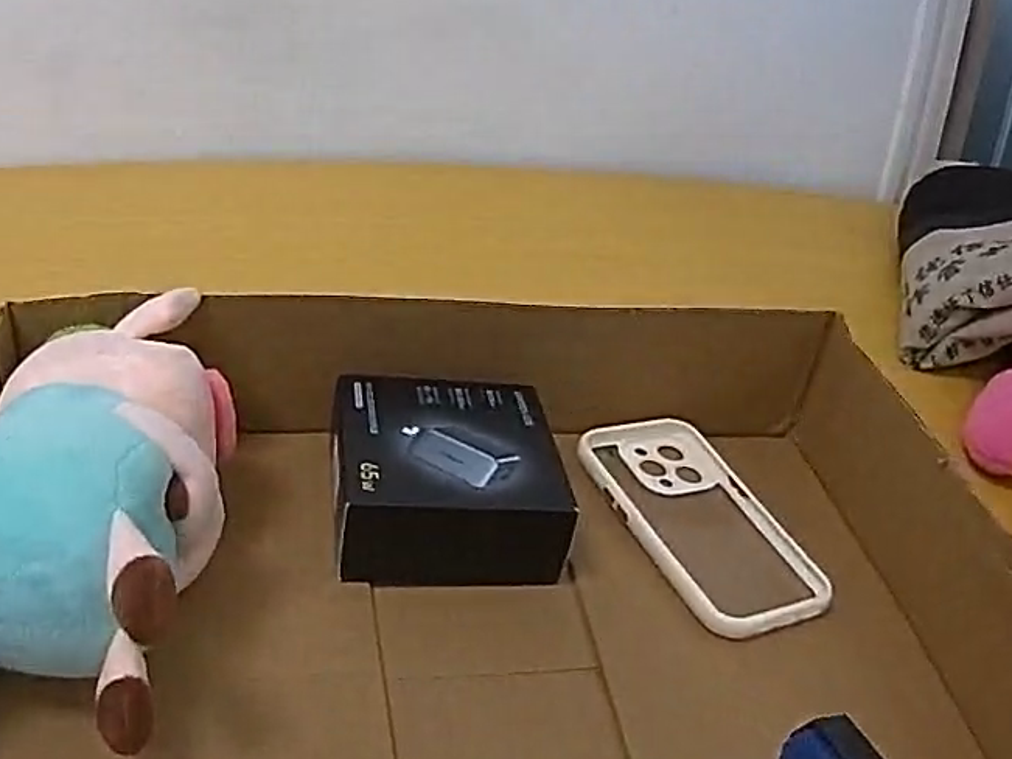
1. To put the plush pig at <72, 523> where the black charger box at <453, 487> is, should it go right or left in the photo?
Right
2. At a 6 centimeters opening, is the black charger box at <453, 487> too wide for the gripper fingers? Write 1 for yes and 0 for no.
1
